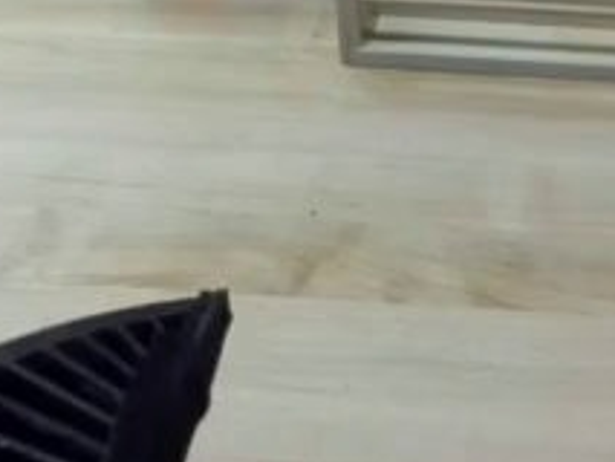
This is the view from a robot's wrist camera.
the spot at x=59, y=212 camera range (centimeters)	46.2
depth reading for the spot at x=223, y=215 (centimeters)	45.3
nearer to lens (the spot at x=495, y=261 / the spot at x=70, y=411)	spot at x=70, y=411
more remote of the spot at x=544, y=215 and the spot at x=347, y=114	spot at x=347, y=114
